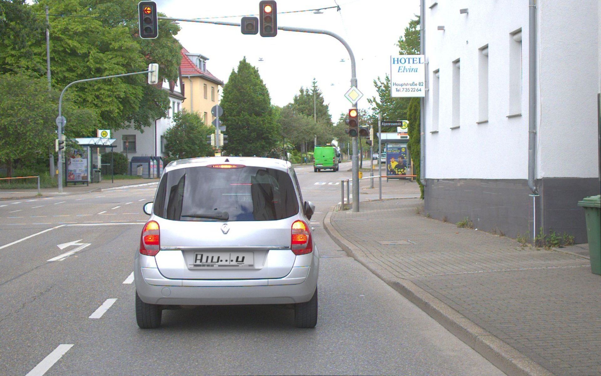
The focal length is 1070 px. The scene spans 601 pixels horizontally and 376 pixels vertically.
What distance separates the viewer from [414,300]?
11881mm

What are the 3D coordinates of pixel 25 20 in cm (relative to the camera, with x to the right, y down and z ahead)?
(-953, -567, 3744)

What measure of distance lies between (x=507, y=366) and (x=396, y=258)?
8.51m

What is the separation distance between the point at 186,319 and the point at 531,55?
10324mm

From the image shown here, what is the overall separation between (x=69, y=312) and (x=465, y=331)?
405 centimetres

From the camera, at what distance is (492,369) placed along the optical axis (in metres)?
7.99

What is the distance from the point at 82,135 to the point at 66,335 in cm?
5118

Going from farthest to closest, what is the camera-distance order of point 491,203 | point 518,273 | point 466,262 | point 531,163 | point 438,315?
point 491,203
point 531,163
point 466,262
point 518,273
point 438,315

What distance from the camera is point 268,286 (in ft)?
29.8

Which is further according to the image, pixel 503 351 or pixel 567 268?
pixel 567 268

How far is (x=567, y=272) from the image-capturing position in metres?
13.3

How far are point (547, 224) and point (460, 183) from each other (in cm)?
656

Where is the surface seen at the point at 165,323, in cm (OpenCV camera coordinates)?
(-118, 123, 952)

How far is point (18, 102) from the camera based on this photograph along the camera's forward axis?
191 feet

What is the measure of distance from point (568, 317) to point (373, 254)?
7558 mm

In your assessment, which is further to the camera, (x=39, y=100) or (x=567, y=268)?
(x=39, y=100)

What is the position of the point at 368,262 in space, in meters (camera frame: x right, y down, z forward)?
(1.06, 1.17, 16.22)

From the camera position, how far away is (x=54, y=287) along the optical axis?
43.9 feet

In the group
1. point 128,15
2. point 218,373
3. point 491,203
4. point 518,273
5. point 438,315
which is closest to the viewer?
point 218,373

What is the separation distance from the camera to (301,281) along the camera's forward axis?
30.0 ft

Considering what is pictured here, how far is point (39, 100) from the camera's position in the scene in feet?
194

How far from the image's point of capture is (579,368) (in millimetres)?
7447

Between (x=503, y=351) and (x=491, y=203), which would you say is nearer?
(x=503, y=351)
